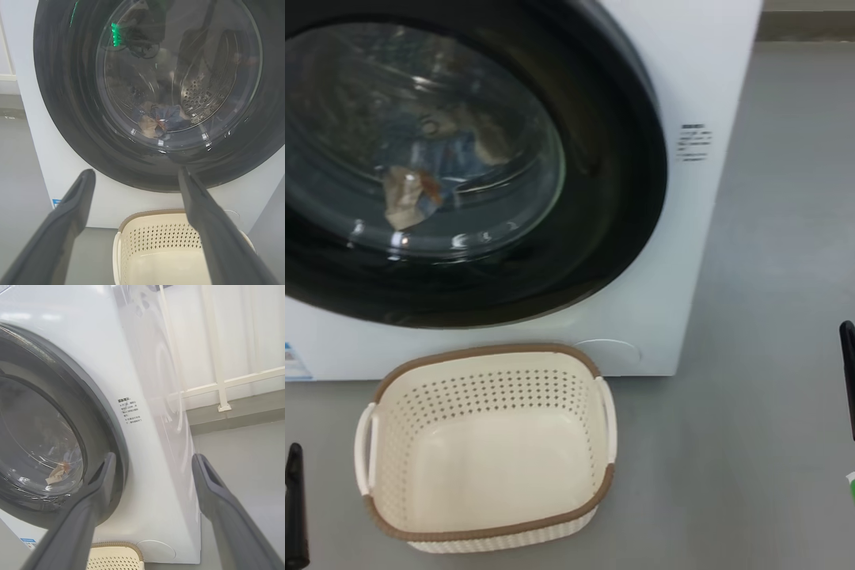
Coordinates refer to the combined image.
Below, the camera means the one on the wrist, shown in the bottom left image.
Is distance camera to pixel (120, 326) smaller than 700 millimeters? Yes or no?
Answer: yes
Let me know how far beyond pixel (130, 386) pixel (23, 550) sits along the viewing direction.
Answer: 464 millimeters
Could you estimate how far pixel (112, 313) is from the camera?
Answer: 280 millimeters
